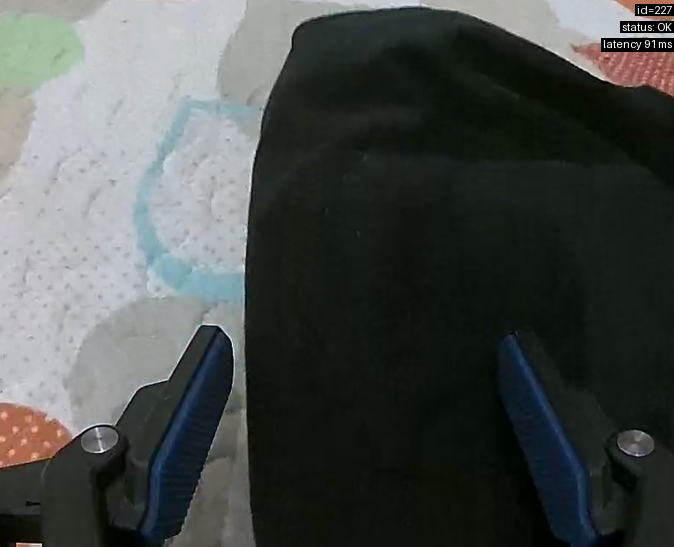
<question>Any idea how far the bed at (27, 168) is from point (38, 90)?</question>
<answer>0.052 meters</answer>
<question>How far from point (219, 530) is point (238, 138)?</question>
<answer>0.139 meters</answer>
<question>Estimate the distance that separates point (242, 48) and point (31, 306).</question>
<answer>0.149 meters</answer>
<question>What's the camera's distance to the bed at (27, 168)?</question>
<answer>0.183 meters</answer>
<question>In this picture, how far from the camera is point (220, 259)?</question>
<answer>0.169 meters</answer>
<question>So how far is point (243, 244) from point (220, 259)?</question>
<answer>0.009 meters</answer>
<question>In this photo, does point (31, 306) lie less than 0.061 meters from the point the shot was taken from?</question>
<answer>nope</answer>
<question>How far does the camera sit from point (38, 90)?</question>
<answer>0.207 meters</answer>
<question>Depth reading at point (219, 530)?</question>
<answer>0.128 meters</answer>
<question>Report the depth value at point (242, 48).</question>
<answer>0.227 meters</answer>
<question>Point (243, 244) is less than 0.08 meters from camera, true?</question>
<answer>nope</answer>
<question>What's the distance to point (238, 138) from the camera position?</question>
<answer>0.197 meters</answer>
